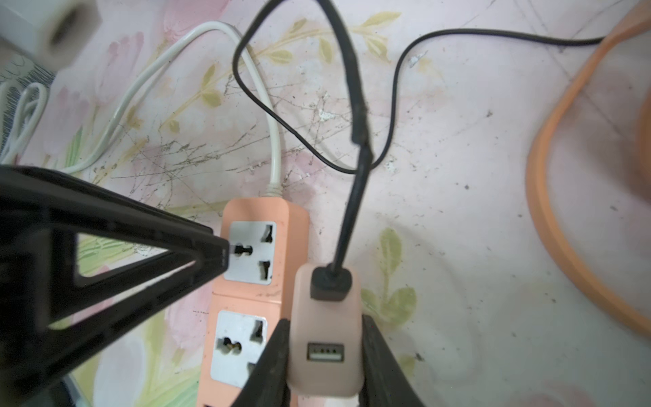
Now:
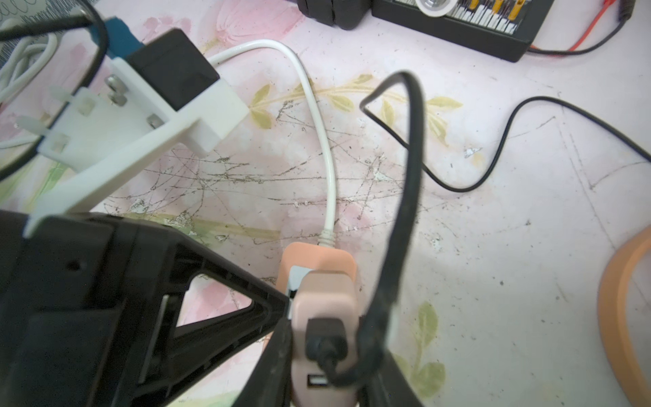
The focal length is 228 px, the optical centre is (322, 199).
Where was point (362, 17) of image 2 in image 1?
out of view
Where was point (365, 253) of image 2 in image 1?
[320, 196]
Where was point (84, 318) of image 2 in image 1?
moved
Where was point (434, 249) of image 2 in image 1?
[389, 172]
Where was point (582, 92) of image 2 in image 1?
out of view
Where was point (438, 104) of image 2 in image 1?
[375, 23]
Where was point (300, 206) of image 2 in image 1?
[255, 168]
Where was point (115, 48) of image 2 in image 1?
moved
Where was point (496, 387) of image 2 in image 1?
[473, 298]
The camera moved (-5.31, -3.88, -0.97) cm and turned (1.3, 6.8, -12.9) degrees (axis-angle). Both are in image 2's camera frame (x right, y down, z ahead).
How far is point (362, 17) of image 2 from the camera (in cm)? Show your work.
In image 1: out of view, so can't triangulate
Estimated depth ≈ 23.0 cm
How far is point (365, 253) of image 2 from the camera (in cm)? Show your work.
In image 1: (320, 196)
Lens distortion: small
Without the rotation = (320, 196) rotated by (-1.3, -6.8, 12.9) degrees = (293, 198)
Disparity in x = 293 - 365 = -72 px
Pixels from centre = 293 - 322 = -29 px
Depth = (focal length × move right - pixels from centre × move ahead) / disparity = (228 × (-5.31) - (-29) × (-0.97)) / (-72) = (-1210.68 - 28.13) / (-72) = -1238.81 / (-72) = 17.2 cm
